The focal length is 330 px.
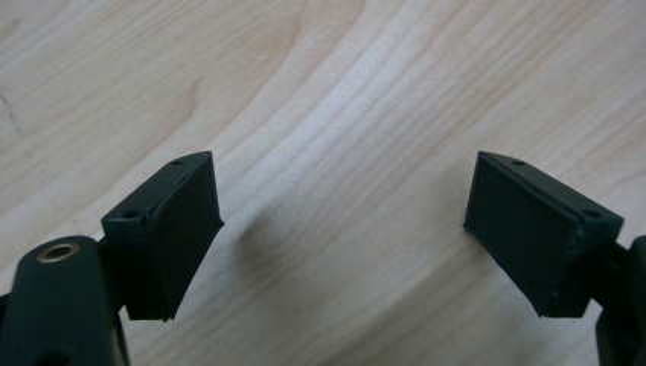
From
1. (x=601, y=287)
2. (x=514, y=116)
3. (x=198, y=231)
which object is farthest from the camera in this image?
(x=514, y=116)

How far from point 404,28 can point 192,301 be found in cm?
12.6

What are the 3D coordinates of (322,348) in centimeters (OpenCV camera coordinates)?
(0.0, 4.8, 9.6)

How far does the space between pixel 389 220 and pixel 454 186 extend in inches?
0.95

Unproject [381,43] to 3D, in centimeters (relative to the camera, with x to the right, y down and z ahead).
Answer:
(2.3, -5.5, 12.9)

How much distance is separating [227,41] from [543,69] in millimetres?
122

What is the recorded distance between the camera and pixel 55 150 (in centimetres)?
13.0

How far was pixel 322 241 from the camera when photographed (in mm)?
106

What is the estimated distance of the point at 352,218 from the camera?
107 millimetres

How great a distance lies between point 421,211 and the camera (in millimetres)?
106

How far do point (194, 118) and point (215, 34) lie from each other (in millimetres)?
41

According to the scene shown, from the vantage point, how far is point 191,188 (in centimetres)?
8.2

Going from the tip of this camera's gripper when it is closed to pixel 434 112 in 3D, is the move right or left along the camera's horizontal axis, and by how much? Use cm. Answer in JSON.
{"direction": "right", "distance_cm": 3.5}

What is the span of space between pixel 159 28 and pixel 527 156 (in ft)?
0.52

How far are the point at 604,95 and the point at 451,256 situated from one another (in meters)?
0.08

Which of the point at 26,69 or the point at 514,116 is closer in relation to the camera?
the point at 514,116

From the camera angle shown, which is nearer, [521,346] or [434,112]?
[521,346]

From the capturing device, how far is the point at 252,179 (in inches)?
4.57

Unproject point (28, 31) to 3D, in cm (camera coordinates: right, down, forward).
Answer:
(-13.9, -7.2, 15.5)

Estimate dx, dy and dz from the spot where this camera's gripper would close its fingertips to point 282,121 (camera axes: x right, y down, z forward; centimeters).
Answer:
(-2.0, -1.8, 1.5)

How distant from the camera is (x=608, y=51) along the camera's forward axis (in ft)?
0.39

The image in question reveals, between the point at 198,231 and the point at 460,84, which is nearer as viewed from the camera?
the point at 198,231

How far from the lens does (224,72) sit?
0.13 metres

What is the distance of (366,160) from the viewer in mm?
113

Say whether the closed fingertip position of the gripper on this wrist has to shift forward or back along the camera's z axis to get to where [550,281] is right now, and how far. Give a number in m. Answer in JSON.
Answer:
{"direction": "back", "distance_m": 0.039}

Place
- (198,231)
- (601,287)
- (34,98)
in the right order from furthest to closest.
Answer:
(34,98) → (198,231) → (601,287)

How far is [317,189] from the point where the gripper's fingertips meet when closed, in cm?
1.0
